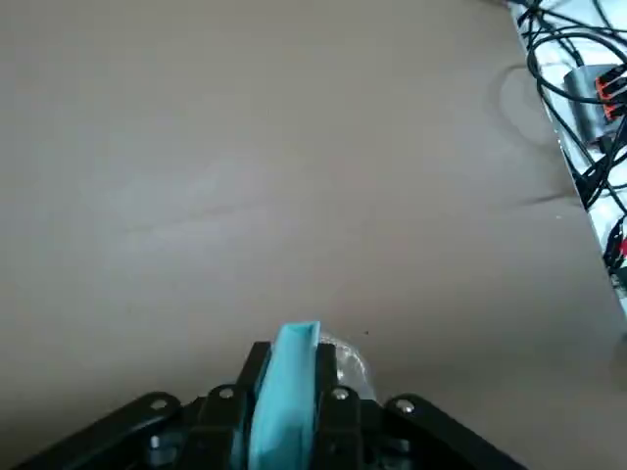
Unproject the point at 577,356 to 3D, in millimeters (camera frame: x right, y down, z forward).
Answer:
(303, 134, 434)

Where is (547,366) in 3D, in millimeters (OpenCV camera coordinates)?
(266, 145, 432)

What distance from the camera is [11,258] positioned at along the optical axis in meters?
0.448

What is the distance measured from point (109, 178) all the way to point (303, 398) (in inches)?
17.24

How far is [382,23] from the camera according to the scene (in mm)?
504

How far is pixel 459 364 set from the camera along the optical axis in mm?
432

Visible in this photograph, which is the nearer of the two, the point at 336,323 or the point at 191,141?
the point at 336,323

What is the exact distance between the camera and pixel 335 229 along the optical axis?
1.499 feet

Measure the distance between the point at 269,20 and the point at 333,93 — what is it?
13.7 centimetres

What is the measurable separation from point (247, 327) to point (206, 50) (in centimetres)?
36.1

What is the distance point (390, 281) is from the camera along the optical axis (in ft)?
1.466

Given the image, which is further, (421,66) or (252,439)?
(421,66)

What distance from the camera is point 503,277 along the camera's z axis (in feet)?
1.472

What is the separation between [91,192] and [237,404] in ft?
1.477

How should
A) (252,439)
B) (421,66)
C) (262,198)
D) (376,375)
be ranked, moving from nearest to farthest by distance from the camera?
(252,439) < (376,375) < (262,198) < (421,66)

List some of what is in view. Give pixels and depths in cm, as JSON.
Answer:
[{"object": "cap", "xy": [286, 387], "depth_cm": 13.4}]

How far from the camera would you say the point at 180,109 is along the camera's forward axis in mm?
482

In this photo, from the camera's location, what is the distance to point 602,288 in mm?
448
